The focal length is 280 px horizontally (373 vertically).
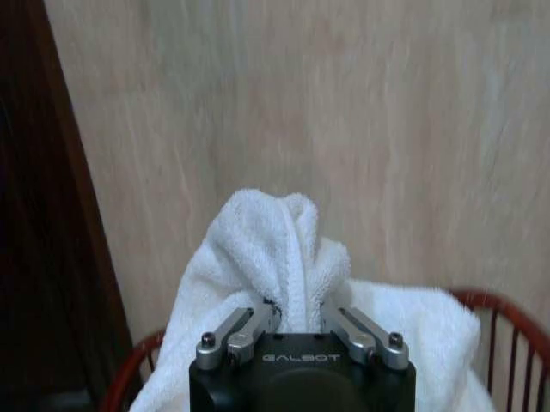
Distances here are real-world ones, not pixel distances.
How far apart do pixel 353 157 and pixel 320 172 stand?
3.8 cm

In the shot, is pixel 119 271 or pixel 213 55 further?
pixel 119 271

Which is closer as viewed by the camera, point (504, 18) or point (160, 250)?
point (504, 18)

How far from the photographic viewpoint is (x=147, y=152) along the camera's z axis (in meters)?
0.32

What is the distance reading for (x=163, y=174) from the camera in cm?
32.8

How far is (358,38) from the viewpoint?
27.7 centimetres

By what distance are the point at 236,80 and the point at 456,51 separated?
0.729 ft

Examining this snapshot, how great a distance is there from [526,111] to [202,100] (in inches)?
13.19

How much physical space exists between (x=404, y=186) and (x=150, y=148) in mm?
290

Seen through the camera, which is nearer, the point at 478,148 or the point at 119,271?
the point at 478,148

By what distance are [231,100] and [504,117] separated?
0.28 m

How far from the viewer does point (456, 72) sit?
277 millimetres

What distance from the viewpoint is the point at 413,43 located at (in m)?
0.27

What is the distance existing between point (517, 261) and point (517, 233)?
0.03 meters

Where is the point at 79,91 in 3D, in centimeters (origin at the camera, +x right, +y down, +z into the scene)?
(-22.3, -10.2, 31.1)

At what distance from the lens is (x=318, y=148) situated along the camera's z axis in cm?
30.8

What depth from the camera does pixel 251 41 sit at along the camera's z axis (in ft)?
0.94

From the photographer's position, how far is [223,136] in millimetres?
312

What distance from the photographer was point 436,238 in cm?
31.9

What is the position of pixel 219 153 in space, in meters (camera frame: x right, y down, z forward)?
(-0.066, -0.050, 0.317)

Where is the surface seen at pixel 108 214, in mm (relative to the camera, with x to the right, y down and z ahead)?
(-210, 2, 345)
